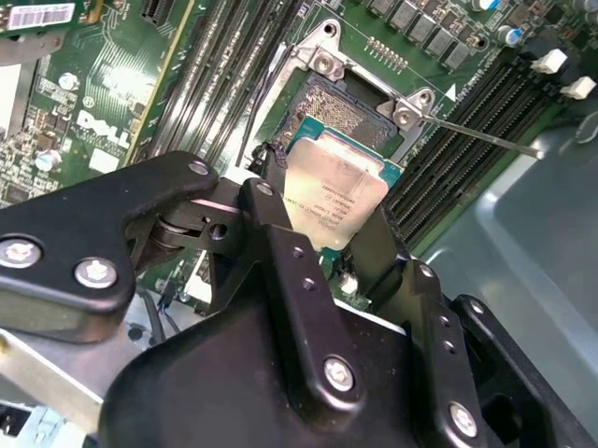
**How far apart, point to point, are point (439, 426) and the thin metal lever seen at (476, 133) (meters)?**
around 0.153 metres

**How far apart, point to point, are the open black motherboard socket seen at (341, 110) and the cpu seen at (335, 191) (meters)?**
around 0.050 metres

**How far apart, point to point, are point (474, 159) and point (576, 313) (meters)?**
around 0.088 metres

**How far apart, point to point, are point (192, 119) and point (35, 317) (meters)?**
around 0.141 metres

